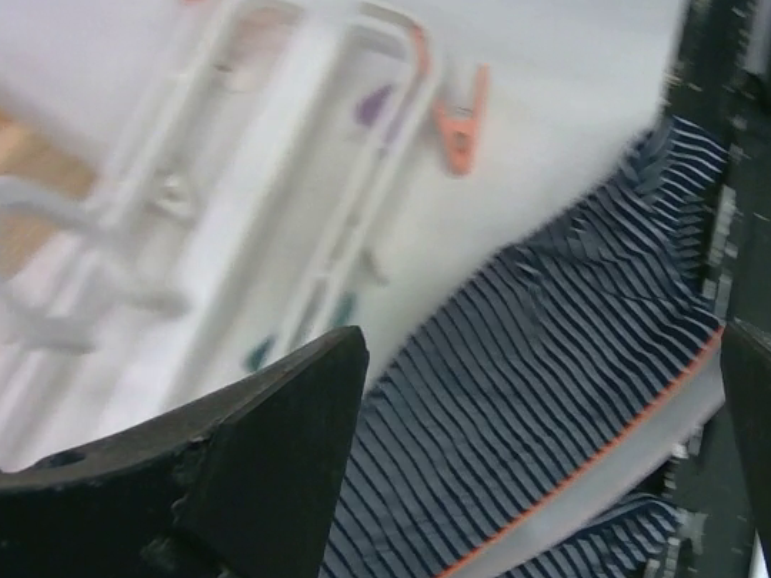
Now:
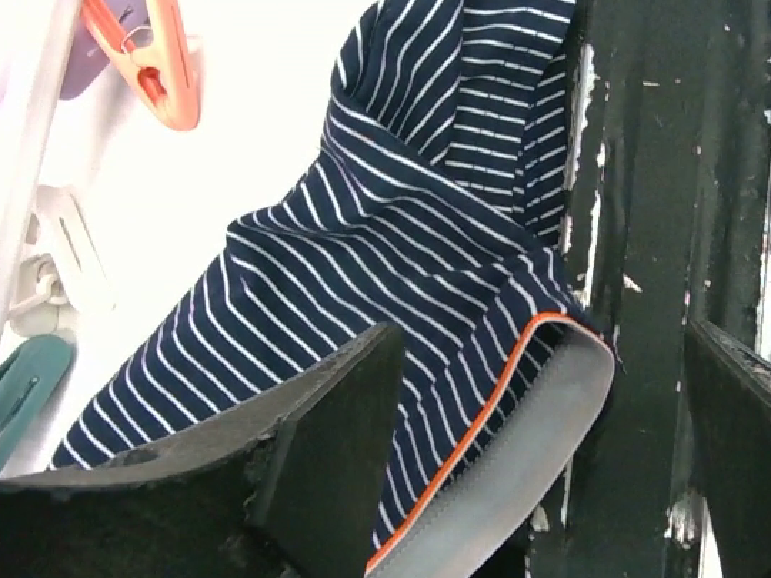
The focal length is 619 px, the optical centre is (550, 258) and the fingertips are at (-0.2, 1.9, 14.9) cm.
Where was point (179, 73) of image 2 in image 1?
[476, 141]
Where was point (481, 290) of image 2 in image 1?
[670, 314]
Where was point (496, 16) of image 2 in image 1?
[683, 159]
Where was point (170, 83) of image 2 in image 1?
[469, 146]
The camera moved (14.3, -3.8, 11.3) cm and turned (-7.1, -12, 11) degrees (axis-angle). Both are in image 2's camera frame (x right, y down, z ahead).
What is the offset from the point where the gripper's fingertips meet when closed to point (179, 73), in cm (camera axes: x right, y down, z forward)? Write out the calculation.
Same point in image 1: (476, 141)
Lens distortion: small
With the camera's turn undone = (476, 141) rotated by (7.1, 12, -11) degrees = (576, 65)
Parallax in x = 576 - 179 = 397 px
Pixels from centre = 576 - 550 = 26 px
Depth = (focal length * move right - pixels from centre * move ahead) / parallax = (619 * 14.3 - 26 * 11.3) / 397 = (8851.7 - 293.8) / 397 = 8557.9 / 397 = 21.6 cm
Right of the camera ~ -13.1 cm
Down from the camera ~ -6.5 cm
Offset = (right, down, depth) - fingertips = (-13.1, -6.5, 21.6) - (-0.2, 1.9, 14.9) = (-12.9, -8.4, 6.7) cm
Is that point where the fingertips would close? no
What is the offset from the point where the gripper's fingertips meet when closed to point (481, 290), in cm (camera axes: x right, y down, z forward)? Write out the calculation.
Same point in image 1: (670, 314)
Lens distortion: small
With the camera's turn undone = (670, 314) rotated by (7.1, 12, -11) degrees = (813, 200)
Parallax in x = 813 - 481 = 332 px
Pixels from centre = 813 - 550 = 263 px
Depth = (focal length * move right - pixels from centre * move ahead) / parallax = (619 * 14.3 - 263 * 11.3) / 332 = (8851.7 - 2971.9) / 332 = 5879.8 / 332 = 17.7 cm
Right of the camera = (x - centre x) * depth / focal length = (481 - 550) * 17.7 / 619 = -2.0 cm
Down from the camera = (y - centre y) * depth / focal length = (290 - 258) * 17.7 / 619 = 0.9 cm
Offset = (right, down, depth) - fingertips = (-2.0, 0.9, 17.7) - (-0.2, 1.9, 14.9) = (-1.8, -1.0, 2.8) cm
Is that point where the fingertips would close? no
